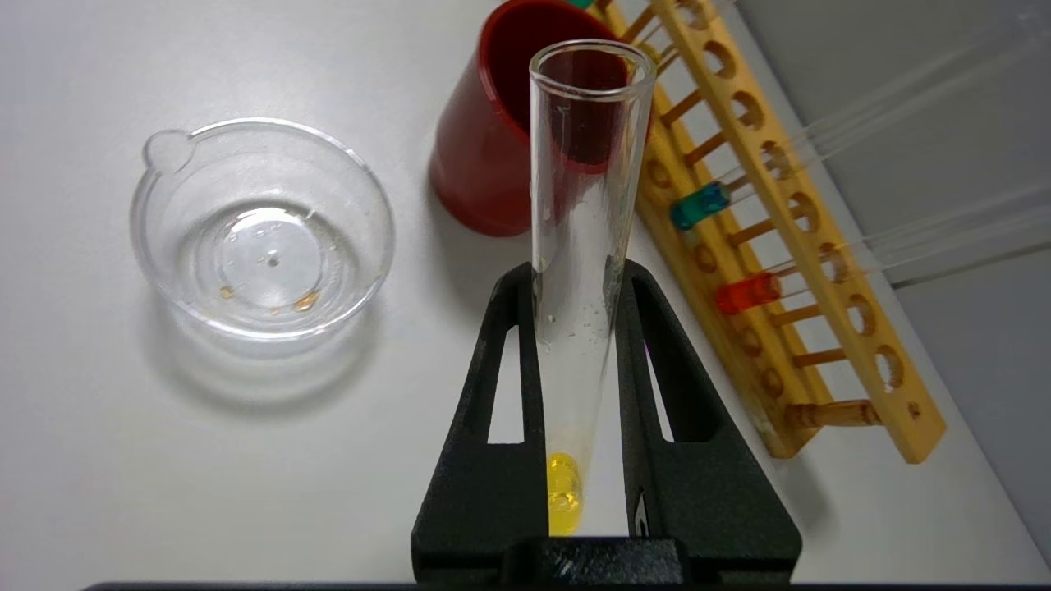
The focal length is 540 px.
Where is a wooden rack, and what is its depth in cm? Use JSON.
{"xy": [768, 359], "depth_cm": 33.5}
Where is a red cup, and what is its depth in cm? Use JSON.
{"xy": [479, 157], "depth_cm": 22.3}
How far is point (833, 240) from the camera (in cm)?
27.3
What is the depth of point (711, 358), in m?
0.331
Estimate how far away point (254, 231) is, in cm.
23.2
